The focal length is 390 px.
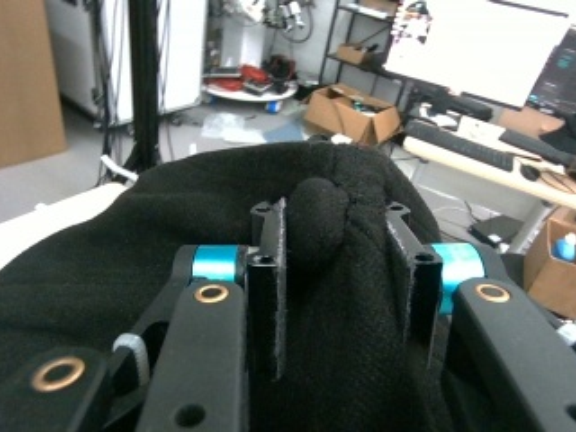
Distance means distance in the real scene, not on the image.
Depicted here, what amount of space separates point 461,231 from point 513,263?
91.8 cm

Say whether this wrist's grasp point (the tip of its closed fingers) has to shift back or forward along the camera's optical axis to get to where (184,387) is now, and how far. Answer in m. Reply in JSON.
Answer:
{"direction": "back", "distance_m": 0.064}

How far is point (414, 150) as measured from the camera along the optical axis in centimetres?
149.3

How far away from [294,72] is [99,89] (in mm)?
1697

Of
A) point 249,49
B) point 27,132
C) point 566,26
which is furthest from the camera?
point 249,49

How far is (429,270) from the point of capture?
7.9cm

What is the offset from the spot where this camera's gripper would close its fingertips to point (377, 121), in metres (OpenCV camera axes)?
(0.602, -0.654, 2.570)

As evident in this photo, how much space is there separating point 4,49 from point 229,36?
1.666 meters

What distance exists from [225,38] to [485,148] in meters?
2.216

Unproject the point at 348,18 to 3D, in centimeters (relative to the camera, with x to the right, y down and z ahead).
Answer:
(48.3, -157.9, 312.1)

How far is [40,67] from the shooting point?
1.818 meters

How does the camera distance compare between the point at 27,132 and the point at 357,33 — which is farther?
the point at 357,33

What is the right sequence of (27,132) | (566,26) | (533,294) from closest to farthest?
(533,294) < (566,26) < (27,132)

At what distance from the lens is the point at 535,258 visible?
1246mm

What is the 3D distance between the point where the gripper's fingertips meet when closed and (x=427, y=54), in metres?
1.785

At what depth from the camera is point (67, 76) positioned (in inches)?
89.64

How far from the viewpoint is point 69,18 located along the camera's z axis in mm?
2053

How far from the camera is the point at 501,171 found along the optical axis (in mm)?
1420

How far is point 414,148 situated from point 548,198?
48.5 centimetres

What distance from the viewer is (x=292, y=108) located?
323.0cm

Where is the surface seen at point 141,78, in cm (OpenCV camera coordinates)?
(-53.9, -50.7, 143.1)

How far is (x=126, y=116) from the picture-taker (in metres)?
2.110

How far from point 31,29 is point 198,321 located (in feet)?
7.112

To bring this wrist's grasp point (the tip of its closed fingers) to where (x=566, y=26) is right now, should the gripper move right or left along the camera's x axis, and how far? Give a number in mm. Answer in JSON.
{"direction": "right", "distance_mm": 1001}

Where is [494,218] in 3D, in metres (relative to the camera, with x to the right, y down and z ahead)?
(1.231, 0.016, 2.335)

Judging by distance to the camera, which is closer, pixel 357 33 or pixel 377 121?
pixel 377 121

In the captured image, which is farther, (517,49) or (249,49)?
(249,49)
